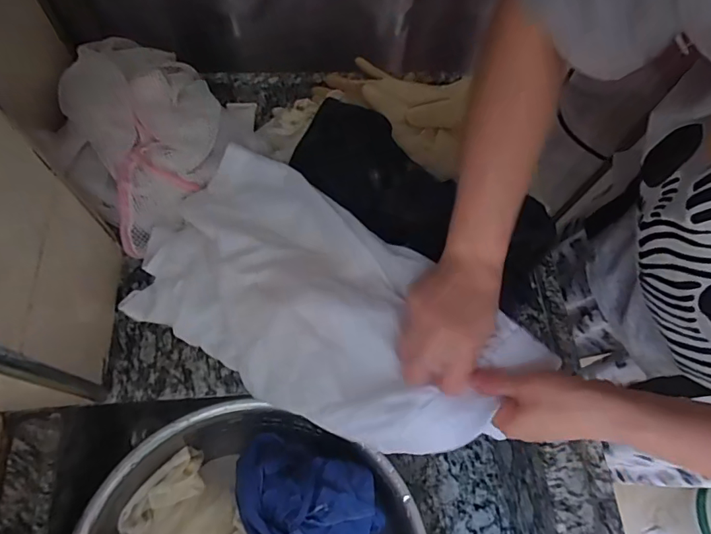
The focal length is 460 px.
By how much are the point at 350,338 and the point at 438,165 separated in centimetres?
24.9

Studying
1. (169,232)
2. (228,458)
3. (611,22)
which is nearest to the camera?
(611,22)

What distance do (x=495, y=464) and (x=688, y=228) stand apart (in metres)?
0.428

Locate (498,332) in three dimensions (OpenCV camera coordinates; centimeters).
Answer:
(13.6, 6.2, 43.8)

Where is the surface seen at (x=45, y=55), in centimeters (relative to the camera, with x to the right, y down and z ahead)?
(-36.3, -24.7, 54.2)

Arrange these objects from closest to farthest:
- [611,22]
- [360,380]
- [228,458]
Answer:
1. [611,22]
2. [360,380]
3. [228,458]

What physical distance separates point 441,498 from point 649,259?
15.72 inches

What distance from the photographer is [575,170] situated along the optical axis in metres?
1.091

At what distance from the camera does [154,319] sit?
1.505ft

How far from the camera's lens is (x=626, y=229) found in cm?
46.6

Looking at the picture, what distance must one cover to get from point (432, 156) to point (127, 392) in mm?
424

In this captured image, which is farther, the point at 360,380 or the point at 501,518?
the point at 501,518

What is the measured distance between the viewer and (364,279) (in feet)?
1.583

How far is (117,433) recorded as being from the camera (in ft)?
1.871

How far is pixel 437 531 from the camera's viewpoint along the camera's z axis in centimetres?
57.3

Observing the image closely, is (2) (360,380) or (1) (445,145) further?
(1) (445,145)

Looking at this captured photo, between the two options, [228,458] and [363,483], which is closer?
[363,483]

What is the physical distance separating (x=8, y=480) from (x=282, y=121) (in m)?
0.452

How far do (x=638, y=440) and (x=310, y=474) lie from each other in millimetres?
317

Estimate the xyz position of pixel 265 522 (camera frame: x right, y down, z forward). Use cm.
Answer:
(-9.6, 27.3, 49.5)

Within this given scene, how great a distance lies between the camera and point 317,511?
19.14 inches

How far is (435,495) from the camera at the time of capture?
0.587 metres

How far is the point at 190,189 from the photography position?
1.671ft
